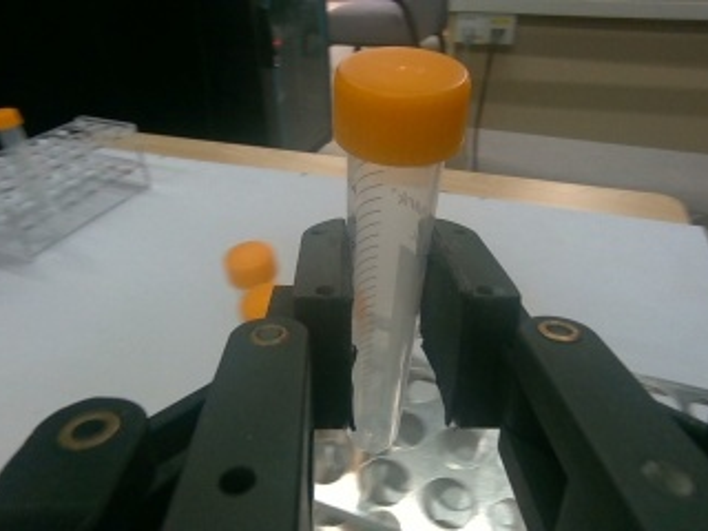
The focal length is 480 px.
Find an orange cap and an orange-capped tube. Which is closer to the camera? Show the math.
Orange cap: pixel (248, 259), depth ≈ 19.4 cm
Orange-capped tube: pixel (401, 85), depth ≈ 6.3 cm
Comparison: 6.3 < 19.4
Closer: orange-capped tube
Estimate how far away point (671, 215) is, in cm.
48.3
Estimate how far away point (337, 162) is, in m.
0.616
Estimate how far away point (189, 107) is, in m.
1.471
